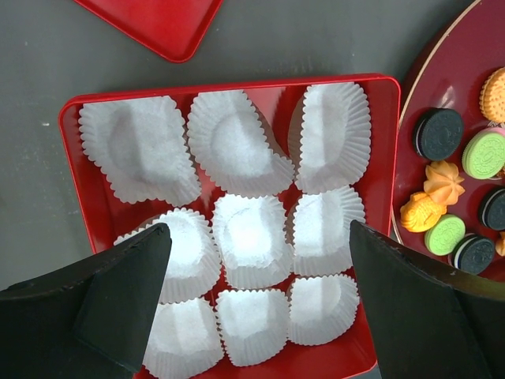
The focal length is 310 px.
In the left-right direction, the round orange cookie seen at (490, 102) is displaced from the claw by 205 mm to the right.
Seen from the wrist camera, the black cookie seen at (439, 128) is offset from the fingertips by 156 mm to the right.
Along the gripper's pointing direction, the round orange cookie seen at (490, 102) lies ahead of the fingertips by 155 mm.
The approach depth from the fingertips to the black cookie seen at (439, 128) is about 131 mm.
